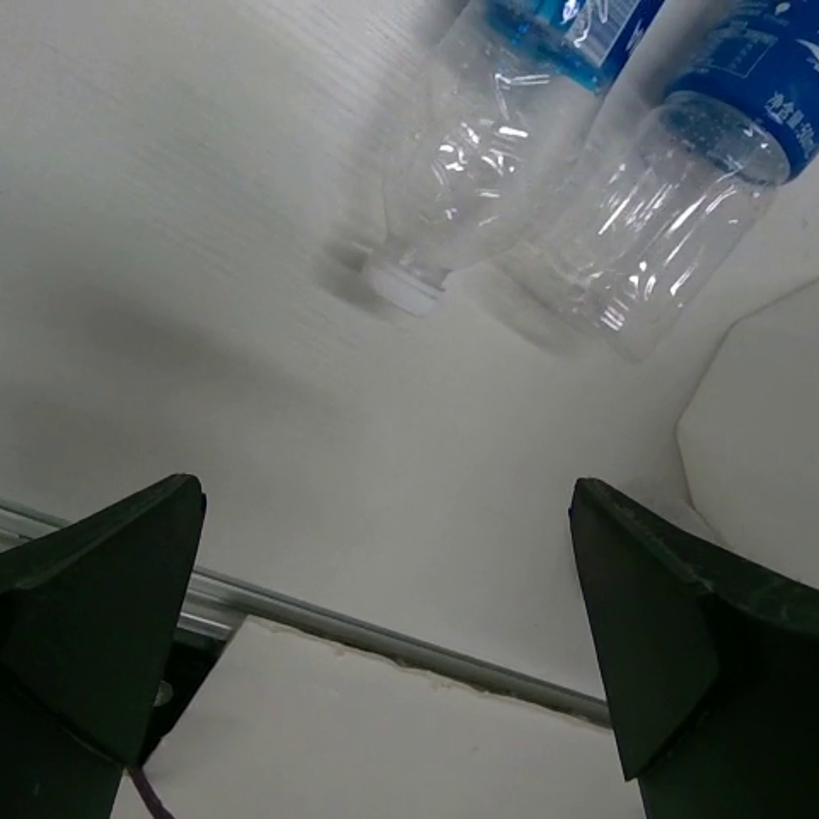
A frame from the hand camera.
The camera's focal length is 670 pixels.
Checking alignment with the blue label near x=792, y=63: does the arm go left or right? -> right
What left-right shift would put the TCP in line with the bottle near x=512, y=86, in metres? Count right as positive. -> 0.045
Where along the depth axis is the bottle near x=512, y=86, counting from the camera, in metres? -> 0.261
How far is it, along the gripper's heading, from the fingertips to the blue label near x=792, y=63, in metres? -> 0.163
